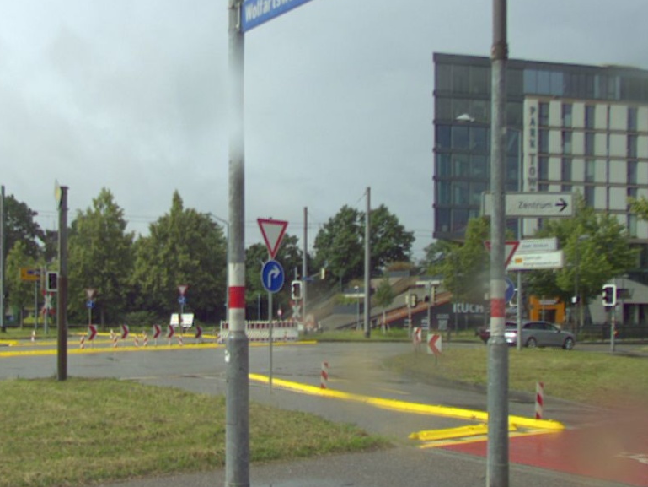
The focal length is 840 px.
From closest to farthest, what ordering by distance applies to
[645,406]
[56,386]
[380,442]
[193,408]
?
[380,442] < [193,408] < [56,386] < [645,406]

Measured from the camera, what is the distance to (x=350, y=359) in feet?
52.8

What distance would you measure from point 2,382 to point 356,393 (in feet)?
21.6

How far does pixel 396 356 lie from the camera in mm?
29007

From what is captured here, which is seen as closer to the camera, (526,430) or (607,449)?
(607,449)

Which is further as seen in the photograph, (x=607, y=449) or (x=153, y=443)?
(x=607, y=449)

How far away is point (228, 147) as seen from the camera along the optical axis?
5792mm

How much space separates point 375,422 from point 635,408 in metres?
5.61

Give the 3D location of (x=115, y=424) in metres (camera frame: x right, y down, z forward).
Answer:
(-2.38, 2.03, 9.34)

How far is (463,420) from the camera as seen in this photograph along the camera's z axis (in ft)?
40.4

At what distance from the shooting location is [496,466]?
8323 mm

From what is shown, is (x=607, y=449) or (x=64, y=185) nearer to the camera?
(x=607, y=449)

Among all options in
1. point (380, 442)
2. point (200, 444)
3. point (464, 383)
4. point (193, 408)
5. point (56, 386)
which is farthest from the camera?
point (464, 383)

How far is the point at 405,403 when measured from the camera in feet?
45.7

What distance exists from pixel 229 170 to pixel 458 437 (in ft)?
18.7

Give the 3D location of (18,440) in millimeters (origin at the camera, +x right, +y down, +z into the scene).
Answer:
(-3039, 1904, 7923)

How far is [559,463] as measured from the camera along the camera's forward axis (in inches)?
463

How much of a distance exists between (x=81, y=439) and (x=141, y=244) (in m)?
70.2

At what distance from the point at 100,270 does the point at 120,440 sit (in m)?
69.7

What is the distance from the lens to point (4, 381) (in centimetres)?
1464

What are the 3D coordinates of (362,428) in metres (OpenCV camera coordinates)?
(0.42, 2.05, 9.81)

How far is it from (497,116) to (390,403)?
773cm

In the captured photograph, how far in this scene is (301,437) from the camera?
894 centimetres
